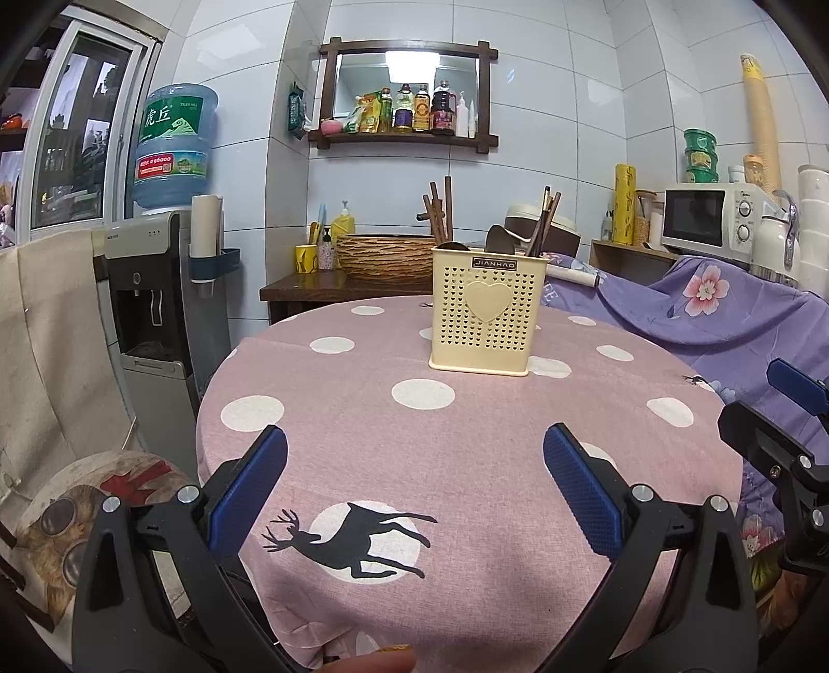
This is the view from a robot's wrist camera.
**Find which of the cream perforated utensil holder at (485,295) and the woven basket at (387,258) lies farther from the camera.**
The woven basket

